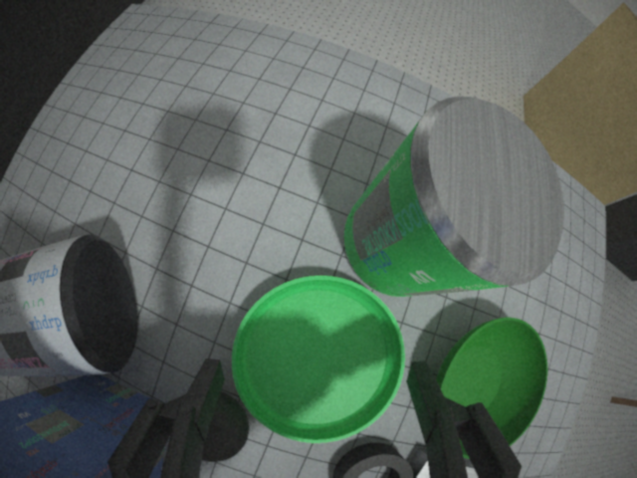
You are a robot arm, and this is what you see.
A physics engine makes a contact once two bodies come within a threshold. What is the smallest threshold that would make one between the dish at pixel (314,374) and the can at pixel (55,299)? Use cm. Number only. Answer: 6
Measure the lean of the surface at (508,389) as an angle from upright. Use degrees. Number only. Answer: 49
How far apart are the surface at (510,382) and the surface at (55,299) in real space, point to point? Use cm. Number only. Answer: 28
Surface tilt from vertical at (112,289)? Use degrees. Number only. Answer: 0
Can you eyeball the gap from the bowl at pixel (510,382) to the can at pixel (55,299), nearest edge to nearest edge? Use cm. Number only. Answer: 17
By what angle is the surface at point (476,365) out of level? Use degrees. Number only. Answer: 0
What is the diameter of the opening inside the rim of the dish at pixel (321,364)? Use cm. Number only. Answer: 10
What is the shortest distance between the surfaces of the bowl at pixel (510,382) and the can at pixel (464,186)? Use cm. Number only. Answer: 3
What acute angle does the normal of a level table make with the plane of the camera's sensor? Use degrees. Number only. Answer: 76
